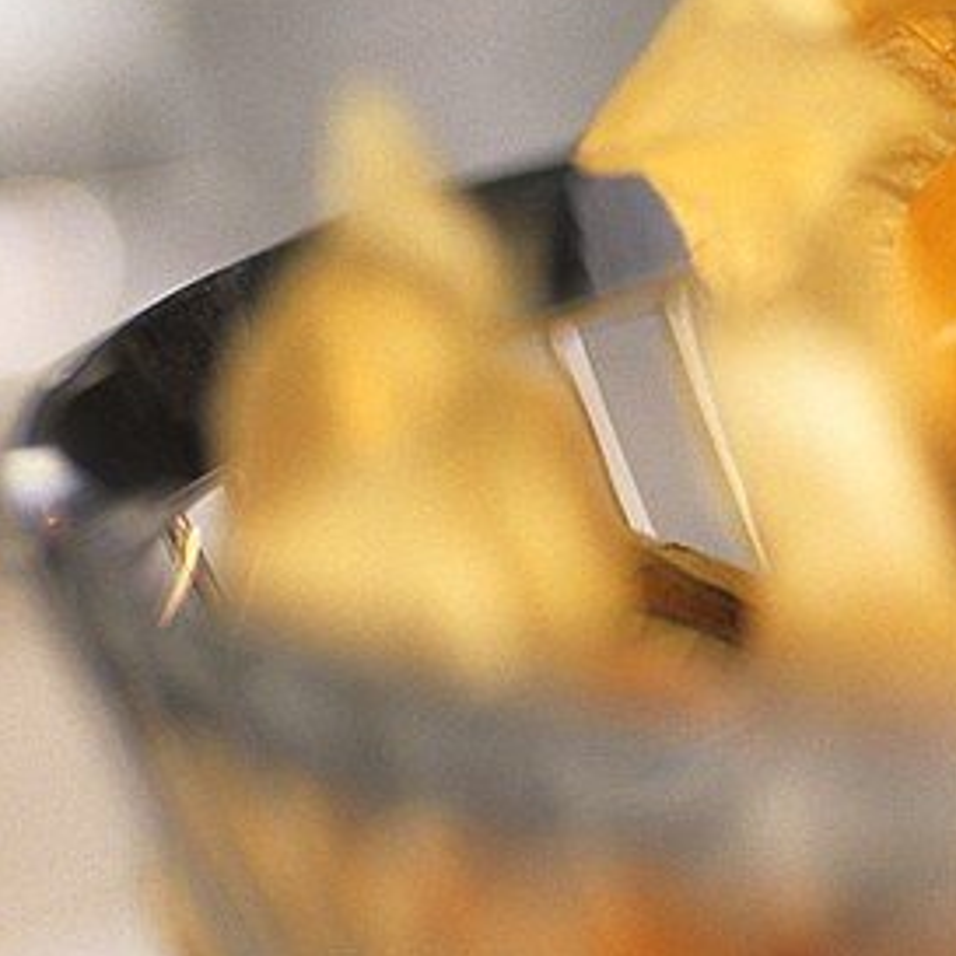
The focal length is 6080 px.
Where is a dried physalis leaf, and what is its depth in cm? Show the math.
Pixel: (414, 439)
Endpoints: (337, 117), (485, 670)
Span in pixels = sqrt((485 - 337)**2 + (670 - 117)**2) = 572 px
Real span ~ 2.2 cm
Depth = focal length * real span / span in pixels = 6080 * 2.2 / 572 = 23.4 cm
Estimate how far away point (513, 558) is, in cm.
23.0
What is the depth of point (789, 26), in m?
0.269
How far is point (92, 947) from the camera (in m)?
0.397
